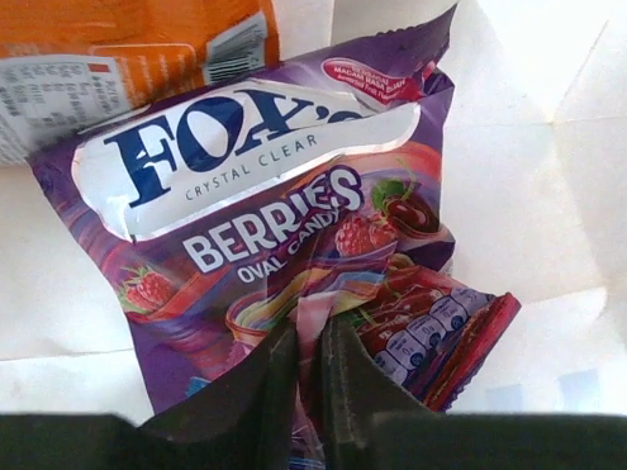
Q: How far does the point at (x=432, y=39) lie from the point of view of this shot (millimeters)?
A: It's 146 millimeters away.
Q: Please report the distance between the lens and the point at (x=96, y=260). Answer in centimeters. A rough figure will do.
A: About 13 centimeters from the camera.
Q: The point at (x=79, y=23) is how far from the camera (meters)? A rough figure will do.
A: Depth: 0.12 meters.
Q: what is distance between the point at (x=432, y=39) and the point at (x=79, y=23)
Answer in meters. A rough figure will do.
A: Looks like 0.09 meters.
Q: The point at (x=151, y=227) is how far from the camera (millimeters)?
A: About 129 millimeters.
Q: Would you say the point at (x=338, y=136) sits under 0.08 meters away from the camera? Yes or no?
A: No.
